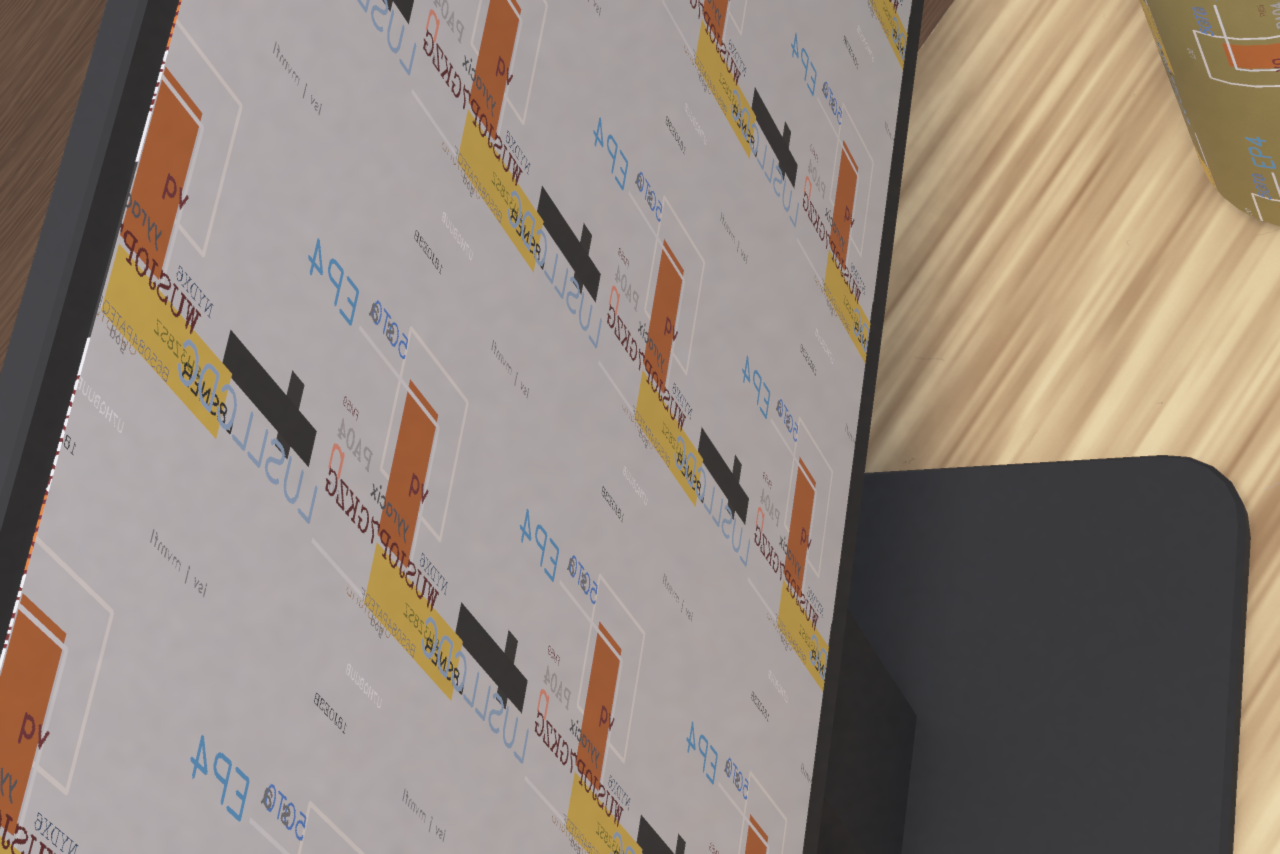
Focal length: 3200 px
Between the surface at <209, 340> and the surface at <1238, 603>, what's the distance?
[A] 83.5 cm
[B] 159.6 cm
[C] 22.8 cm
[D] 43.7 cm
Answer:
D
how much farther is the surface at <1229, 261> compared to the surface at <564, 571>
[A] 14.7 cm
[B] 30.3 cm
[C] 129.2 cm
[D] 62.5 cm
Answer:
B
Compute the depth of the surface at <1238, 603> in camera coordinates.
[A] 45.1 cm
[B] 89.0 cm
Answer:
B
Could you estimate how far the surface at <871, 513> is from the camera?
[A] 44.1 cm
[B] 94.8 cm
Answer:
B
